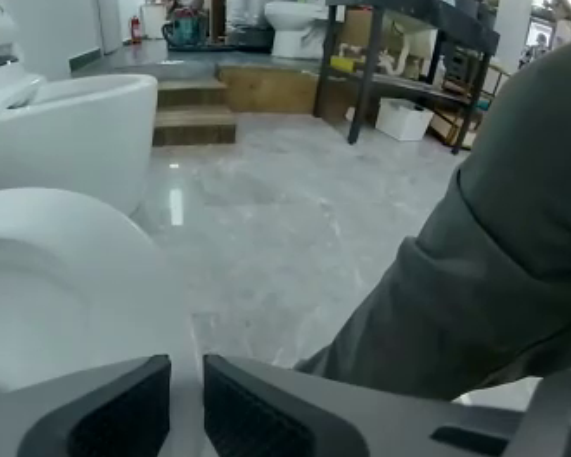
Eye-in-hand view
[request] Taking point (322, 215) as the closer one, how much farther is point (288, 122)?
a: 105.1 centimetres
b: 49.2 centimetres
c: 71.9 centimetres
d: 153.6 centimetres
[reply] c
[request] Taking point (243, 208) as the closer one, how much farther is point (274, 83)?
a: 75.5 centimetres
b: 53.0 centimetres
[reply] a
[request] Taking point (7, 19) as the closer one, how much farther is point (51, 32)?
a: 26.0 centimetres
b: 54.3 centimetres
[reply] b
[request] Report the point-to-point distance between point (288, 122) and point (274, 83).
a: 55.3 centimetres
b: 39.2 centimetres
c: 27.8 centimetres
[reply] c
[request] how far away is point (369, 134) from the camera in this shot
a: 771.1 centimetres
b: 174.6 centimetres
c: 366.9 centimetres
[reply] b
[request] Length of the straight line joining point (243, 208) and point (7, 19)?
a: 159.1 centimetres
b: 63.2 centimetres
c: 39.8 centimetres
d: 100.2 centimetres
[reply] d
[request] Between point (322, 215) and point (369, 134), how far is it?
a: 179.4 centimetres
b: 65.1 centimetres
c: 39.3 centimetres
d: 108.1 centimetres
[reply] d
